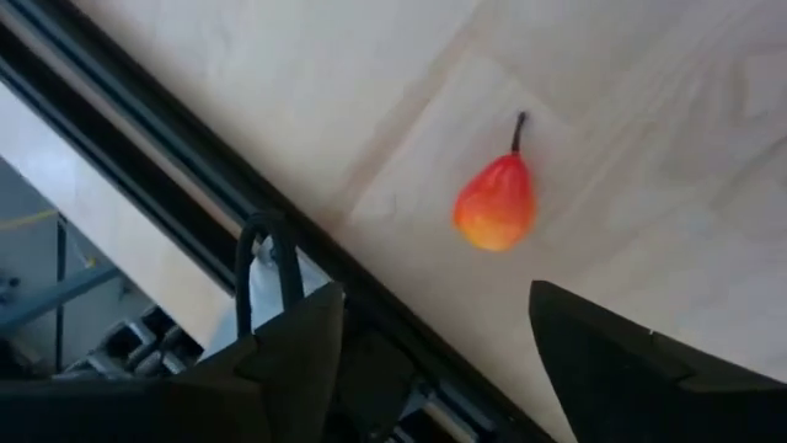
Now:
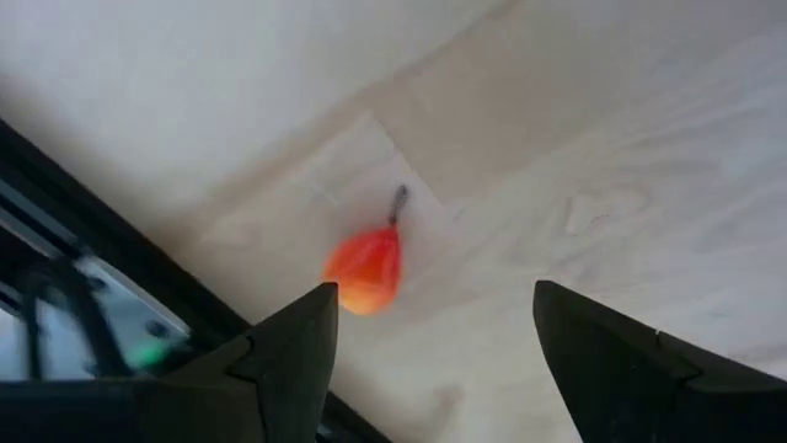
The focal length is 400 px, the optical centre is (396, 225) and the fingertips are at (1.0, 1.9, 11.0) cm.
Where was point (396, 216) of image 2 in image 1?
[518, 145]
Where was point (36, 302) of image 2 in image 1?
[249, 268]
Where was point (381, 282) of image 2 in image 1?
[512, 213]
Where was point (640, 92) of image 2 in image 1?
out of view
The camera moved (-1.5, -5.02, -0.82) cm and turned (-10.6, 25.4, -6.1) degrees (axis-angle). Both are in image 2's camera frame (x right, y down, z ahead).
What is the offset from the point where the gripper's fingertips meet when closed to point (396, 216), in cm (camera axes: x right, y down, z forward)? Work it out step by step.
Same point in image 1: (518, 145)
Lens distortion: small
Corrected for the turn = (518, 145) rotated by (10.6, -25.4, 6.1) degrees = (350, 72)
Disparity in y = 72 - 216 = -144 px
Pixels from centre = 72 - 225 = -153 px
Depth = (focal length * move down - pixels from centre * move ahead) / disparity = (400 * (-5.02) - (-153) * (-0.82)) / (-144) = (-2008 - 125.46) / (-144) = -2133.46 / (-144) = 14.8 cm
Right of the camera = (x - centre x) * depth / focal length = (396 - 396) * 14.8 / 400 = 0.0 cm
Down from the camera = (y - centre y) * depth / focal length = (216 - 225) * 14.8 / 400 = -0.3 cm
Offset = (right, down, depth) - fingertips = (0.0, -0.3, 14.8) - (1.0, 1.9, 11.0) = (-1.0, -2.2, 3.8) cm
Between the fingers? no
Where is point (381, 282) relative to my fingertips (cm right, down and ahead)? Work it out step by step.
Same point in image 1: (512, 213)
Lens distortion: small
Corrected for the turn = (512, 213) rotated by (10.6, -25.4, 6.1) degrees = (336, 141)
Disparity in y = 141 - 282 = -141 px
Pixels from centre = 141 - 225 = -84 px
Depth = (focal length * move down - pixels from centre * move ahead) / disparity = (400 * (-5.02) - (-84) * (-0.82)) / (-141) = (-2008 - 68.88) / (-141) = -2076.88 / (-141) = 14.7 cm
Right of the camera = (x - centre x) * depth / focal length = (381 - 396) * 14.7 / 400 = -0.6 cm
Down from the camera = (y - centre y) * depth / focal length = (282 - 225) * 14.7 / 400 = 2.1 cm
Offset = (right, down, depth) - fingertips = (-0.6, 2.1, 14.7) - (1.0, 1.9, 11.0) = (-1.6, 0.2, 3.7) cm
Between the fingers? no
